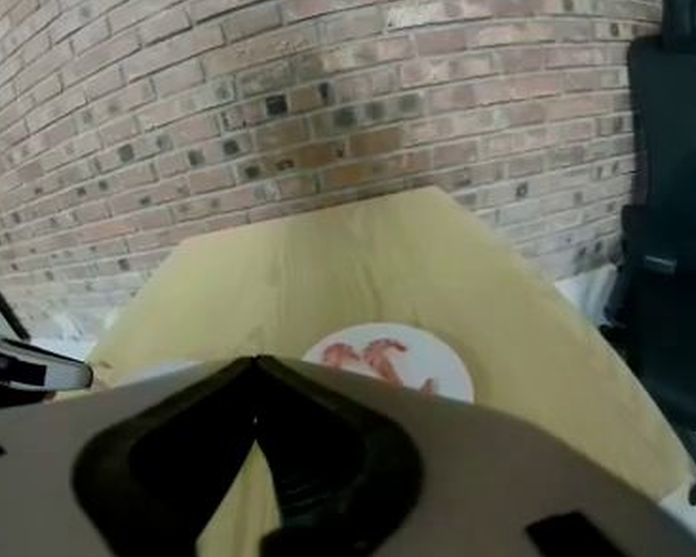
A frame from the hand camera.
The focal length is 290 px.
[request] Estimate the distance between the camera and point (331, 10). Use millimeters.
[reply] 403
[request] Distance of point (246, 42) from the lens? Use millimeters.
[reply] 407
[request] Estimate how far from the lens point (409, 295) is. Use millimeters.
[reply] 361
[request] In this picture, how far from the camera is point (272, 225)? Use millimeters.
[reply] 608
